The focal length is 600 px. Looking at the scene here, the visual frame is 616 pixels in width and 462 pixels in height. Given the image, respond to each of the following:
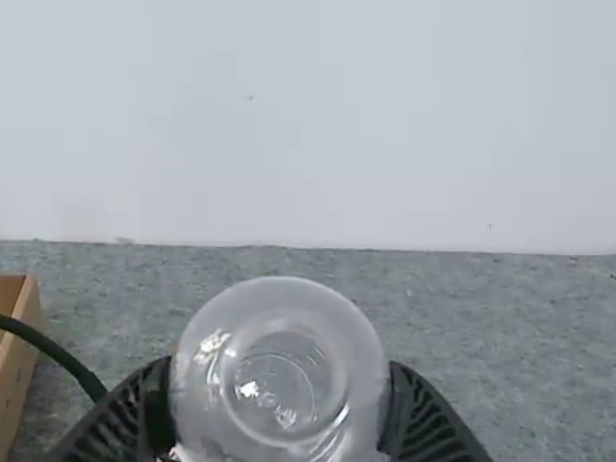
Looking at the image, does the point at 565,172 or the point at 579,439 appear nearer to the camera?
the point at 579,439

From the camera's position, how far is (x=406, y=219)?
556 mm

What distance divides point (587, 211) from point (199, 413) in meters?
0.546

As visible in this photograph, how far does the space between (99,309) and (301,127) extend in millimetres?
215

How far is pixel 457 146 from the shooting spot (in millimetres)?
524

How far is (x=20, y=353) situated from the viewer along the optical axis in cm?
36.2

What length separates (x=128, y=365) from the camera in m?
0.400

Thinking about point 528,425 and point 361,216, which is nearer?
point 528,425

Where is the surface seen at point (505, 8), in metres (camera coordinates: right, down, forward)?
(0.149, -0.167, 0.467)

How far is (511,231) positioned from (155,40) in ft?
1.178

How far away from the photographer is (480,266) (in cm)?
56.7

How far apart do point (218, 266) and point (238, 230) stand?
0.139 ft

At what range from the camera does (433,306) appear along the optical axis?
0.505 m

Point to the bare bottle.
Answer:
(278,377)

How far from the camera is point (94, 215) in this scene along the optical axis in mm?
517

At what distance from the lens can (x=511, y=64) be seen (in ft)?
1.610

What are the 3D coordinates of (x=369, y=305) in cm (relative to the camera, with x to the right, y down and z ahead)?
(5.1, 6.1, 49.6)
